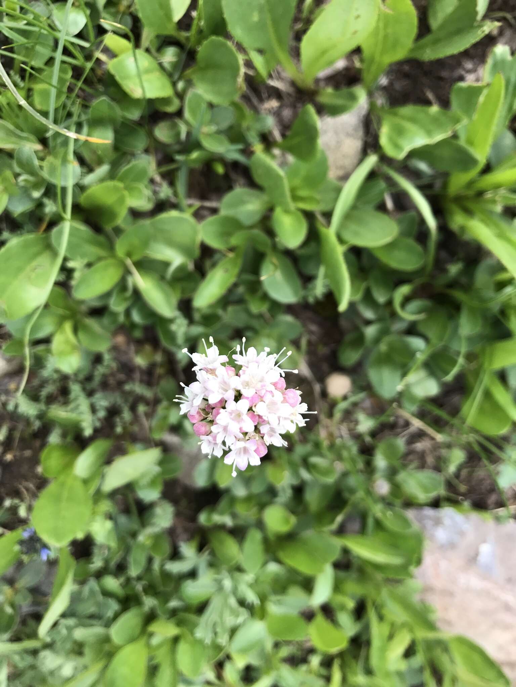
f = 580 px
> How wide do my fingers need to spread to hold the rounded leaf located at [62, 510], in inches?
Probably around 0.8 inches.
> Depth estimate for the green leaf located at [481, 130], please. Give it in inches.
Roughly 8.4 inches from the viewpoint.
